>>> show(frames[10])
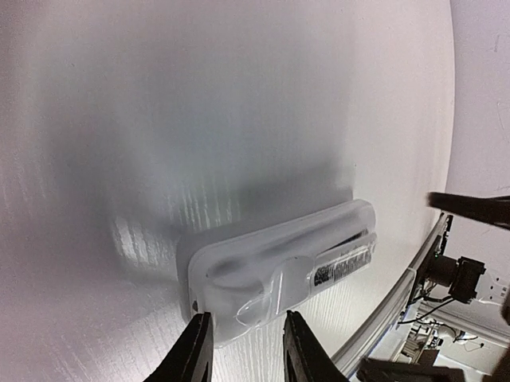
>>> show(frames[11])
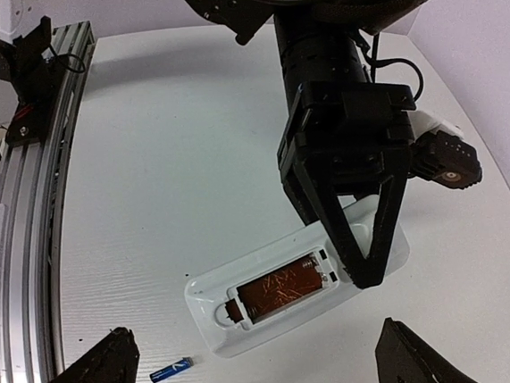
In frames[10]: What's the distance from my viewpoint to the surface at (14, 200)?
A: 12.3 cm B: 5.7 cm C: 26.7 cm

B

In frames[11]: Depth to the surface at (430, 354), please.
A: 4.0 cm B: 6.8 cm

B

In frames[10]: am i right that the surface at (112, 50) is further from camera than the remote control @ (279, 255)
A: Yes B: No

B

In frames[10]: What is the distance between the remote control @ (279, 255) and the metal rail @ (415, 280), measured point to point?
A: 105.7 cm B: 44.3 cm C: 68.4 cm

B

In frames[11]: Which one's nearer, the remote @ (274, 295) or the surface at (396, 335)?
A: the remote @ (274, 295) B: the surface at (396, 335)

B

